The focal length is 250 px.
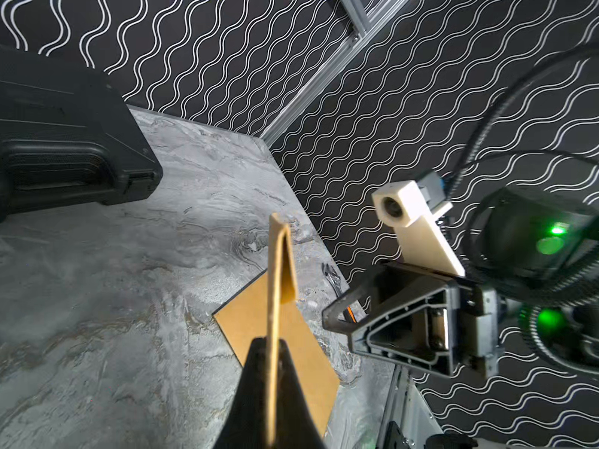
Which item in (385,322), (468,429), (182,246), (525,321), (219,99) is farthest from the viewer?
(468,429)

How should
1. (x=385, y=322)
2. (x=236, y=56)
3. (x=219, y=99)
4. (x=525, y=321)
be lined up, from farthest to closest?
(x=219, y=99) → (x=236, y=56) → (x=525, y=321) → (x=385, y=322)

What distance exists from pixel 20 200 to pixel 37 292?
83 mm

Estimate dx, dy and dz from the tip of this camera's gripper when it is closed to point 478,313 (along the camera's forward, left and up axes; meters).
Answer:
(0.112, -0.143, -0.016)

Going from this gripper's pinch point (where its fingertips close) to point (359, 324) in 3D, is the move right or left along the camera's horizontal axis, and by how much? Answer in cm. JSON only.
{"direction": "right", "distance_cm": 5.8}

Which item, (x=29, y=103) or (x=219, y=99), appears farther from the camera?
(x=219, y=99)

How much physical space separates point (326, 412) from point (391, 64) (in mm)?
753

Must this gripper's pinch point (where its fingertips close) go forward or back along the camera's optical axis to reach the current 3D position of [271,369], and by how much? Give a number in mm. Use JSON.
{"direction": "back", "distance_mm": 22}

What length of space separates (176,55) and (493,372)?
60.5 cm

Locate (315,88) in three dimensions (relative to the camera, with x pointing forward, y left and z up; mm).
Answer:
(765, -46, 392)

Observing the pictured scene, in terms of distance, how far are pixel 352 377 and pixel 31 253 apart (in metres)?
0.552

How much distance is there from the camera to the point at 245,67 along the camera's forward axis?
0.566m

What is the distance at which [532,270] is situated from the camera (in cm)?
22.1

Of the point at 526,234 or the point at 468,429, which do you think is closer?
the point at 526,234

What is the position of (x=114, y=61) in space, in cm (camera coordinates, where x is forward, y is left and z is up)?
(38.3, 31.5, 25.9)

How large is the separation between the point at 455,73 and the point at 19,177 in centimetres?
79.8

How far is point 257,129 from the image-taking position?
804mm

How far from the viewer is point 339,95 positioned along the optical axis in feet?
2.458

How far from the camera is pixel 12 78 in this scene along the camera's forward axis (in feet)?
0.738

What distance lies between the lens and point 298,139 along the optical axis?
32.63 inches

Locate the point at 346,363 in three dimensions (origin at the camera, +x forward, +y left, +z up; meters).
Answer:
(0.546, -0.092, -0.267)

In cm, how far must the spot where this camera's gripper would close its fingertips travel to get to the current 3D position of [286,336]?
37.6

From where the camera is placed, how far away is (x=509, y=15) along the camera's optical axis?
22.00 inches

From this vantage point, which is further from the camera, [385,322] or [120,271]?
[120,271]

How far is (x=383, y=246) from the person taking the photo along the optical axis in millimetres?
723

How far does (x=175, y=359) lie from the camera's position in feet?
0.948
